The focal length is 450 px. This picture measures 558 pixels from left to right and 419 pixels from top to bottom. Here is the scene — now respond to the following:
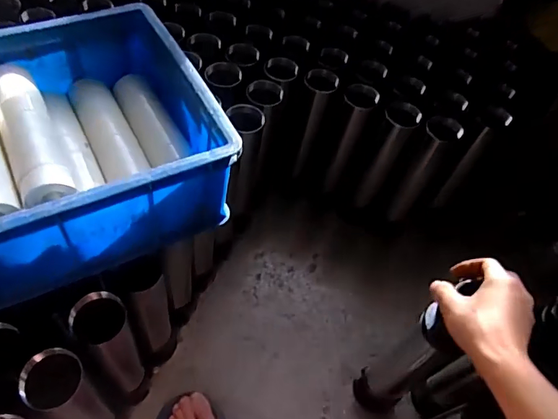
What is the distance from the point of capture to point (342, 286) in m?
0.915

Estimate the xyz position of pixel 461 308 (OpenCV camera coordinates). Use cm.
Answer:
(17.5, 9.6, 44.7)

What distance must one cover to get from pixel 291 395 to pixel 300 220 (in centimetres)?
36.9

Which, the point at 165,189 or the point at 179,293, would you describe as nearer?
the point at 165,189

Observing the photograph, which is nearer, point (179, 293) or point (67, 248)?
point (67, 248)

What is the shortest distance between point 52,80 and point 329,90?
1.519ft

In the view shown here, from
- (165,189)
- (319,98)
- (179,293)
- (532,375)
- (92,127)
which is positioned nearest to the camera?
(532,375)

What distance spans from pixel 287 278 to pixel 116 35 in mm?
538

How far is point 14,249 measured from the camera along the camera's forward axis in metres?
0.433

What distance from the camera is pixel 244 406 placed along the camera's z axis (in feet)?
2.434

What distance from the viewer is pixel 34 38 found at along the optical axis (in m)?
0.550

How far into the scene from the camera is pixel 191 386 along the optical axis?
0.749 m

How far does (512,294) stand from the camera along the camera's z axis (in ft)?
1.471

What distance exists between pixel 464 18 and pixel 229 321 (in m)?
0.834

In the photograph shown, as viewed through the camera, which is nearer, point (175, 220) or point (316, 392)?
point (175, 220)

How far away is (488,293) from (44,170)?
1.556 feet

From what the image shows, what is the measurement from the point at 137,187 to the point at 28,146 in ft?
0.547

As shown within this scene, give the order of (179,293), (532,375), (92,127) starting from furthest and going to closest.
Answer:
(179,293), (92,127), (532,375)

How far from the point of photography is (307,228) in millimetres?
991

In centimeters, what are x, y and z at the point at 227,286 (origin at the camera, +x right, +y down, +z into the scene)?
(-10.1, 15.0, 86.6)

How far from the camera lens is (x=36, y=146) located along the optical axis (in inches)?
19.44

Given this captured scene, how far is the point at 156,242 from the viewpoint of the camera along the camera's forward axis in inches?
21.87

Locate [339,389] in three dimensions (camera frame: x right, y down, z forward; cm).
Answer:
(10.4, 31.4, 79.0)
